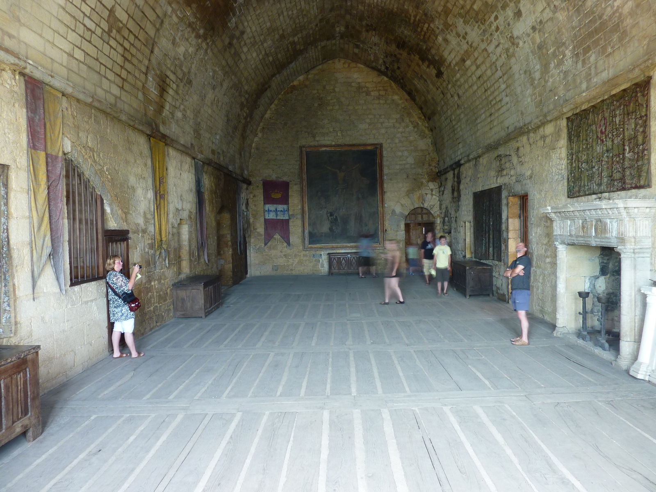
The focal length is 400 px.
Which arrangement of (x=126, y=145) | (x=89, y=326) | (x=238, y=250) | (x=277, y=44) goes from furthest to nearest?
(x=238, y=250), (x=277, y=44), (x=126, y=145), (x=89, y=326)

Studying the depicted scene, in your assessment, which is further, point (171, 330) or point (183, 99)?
point (183, 99)

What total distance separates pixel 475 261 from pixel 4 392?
387 inches

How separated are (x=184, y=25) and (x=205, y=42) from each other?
0.98m

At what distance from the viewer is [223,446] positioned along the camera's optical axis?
3.35 metres

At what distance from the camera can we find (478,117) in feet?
33.4

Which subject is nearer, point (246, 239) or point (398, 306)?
point (398, 306)

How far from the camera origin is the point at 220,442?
342cm

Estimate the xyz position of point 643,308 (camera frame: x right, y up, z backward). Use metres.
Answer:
(3.74, -0.74, -4.79)

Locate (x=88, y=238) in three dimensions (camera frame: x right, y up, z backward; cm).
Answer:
(-328, 10, -554)

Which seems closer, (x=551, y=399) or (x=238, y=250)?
(x=551, y=399)

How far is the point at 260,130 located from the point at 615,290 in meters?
12.2

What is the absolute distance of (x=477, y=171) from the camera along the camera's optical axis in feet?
35.4

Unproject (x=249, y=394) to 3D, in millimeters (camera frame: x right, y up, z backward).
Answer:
(-855, -1605, -4375)

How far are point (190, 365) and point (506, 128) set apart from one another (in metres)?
7.84

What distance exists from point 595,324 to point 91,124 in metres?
8.19

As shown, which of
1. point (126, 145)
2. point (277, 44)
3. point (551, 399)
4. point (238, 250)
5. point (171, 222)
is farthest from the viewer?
point (238, 250)

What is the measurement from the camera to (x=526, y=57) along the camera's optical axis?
287 inches

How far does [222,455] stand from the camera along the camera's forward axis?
3211mm

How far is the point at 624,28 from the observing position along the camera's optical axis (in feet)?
16.8

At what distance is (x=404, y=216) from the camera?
14984 mm

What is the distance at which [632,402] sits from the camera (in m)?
3.97

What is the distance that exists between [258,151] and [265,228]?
9.46 ft
